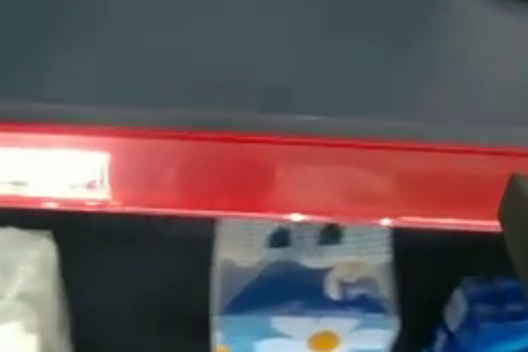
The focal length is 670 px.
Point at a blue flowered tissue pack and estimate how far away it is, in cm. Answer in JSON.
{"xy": [303, 293], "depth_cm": 51.1}
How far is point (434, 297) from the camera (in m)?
0.699
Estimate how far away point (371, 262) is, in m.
0.527
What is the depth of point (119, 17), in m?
0.364
